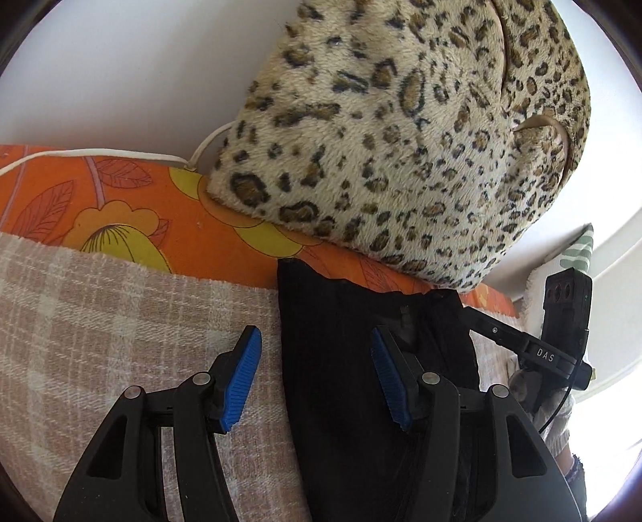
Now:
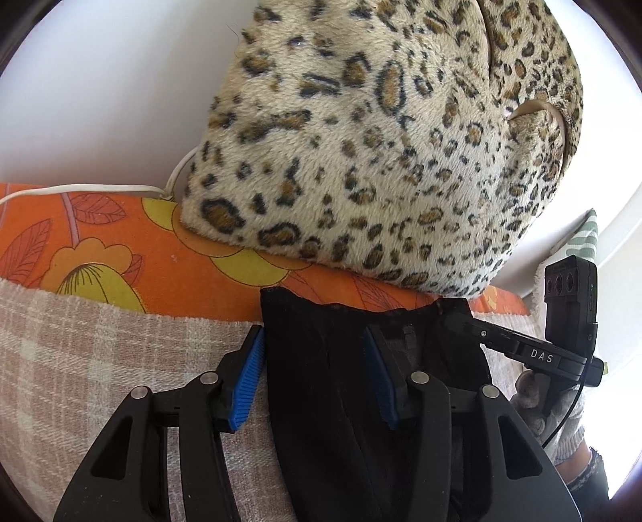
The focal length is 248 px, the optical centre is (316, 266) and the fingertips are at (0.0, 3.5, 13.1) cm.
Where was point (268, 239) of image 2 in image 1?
[288, 214]
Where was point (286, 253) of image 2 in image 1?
[302, 229]
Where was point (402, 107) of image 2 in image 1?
[420, 110]
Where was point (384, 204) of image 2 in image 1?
[394, 194]
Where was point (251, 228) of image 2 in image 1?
[275, 203]
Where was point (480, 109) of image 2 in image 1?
[489, 119]
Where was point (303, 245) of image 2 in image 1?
[319, 223]
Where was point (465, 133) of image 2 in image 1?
[473, 139]
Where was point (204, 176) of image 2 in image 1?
[237, 151]
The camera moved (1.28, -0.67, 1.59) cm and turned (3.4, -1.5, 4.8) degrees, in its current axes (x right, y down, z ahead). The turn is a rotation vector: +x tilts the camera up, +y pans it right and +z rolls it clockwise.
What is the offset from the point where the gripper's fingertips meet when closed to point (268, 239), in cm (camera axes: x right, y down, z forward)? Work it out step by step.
In image 1: (288, 214)
Lens distortion: small
With the camera's turn undone = (288, 214) rotated by (-3.4, 1.5, -4.8) degrees = (291, 232)
Disparity in x = 291 − 268 = 23 px
Pixels from centre = 291 − 316 = -25 px
Depth = (focal length × move right − pixels from centre × move ahead) ÷ disparity = (248 × 1.28 − (-25) × 1.59) ÷ 23 = (317.44 − (-39.75)) ÷ 23 = 357.19 ÷ 23 = 15.5 cm
Right of the camera = (x − centre x) × depth ÷ focal length = (268 − 316) × 15.5 ÷ 248 = -3.0 cm
Down from the camera = (y − centre y) × depth ÷ focal length = (239 − 266) × 15.5 ÷ 248 = -1.7 cm
From the fingertips = (right, down, depth) − fingertips = (-3.0, -1.7, 15.5) − (0.0, 3.5, 13.1) = (-3.0, -5.2, 2.4) cm
Between the fingers? no
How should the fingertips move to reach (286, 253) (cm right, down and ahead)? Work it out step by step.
In image 1: (302, 229)
Lens distortion: small
With the camera's turn undone = (302, 229) rotated by (-3.4, 1.5, -4.8) degrees = (306, 245)
Disparity in x = 306 − 286 = 20 px
Pixels from centre = 306 − 316 = -10 px
Depth = (focal length × move right − pixels from centre × move ahead) ÷ disparity = (248 × 1.28 − (-10) × 1.59) ÷ 20 = (317.44 − (-15.9)) ÷ 20 = 333.34 ÷ 20 = 16.7 cm
Right of the camera = (x − centre x) × depth ÷ focal length = (286 − 316) × 16.7 ÷ 248 = -2.0 cm
Down from the camera = (y − centre y) × depth ÷ focal length = (253 − 266) × 16.7 ÷ 248 = -0.9 cm
From the fingertips = (right, down, depth) − fingertips = (-2.0, -0.9, 16.7) − (0.0, 3.5, 13.1) = (-2.0, -4.4, 3.6) cm
Between the fingers? no
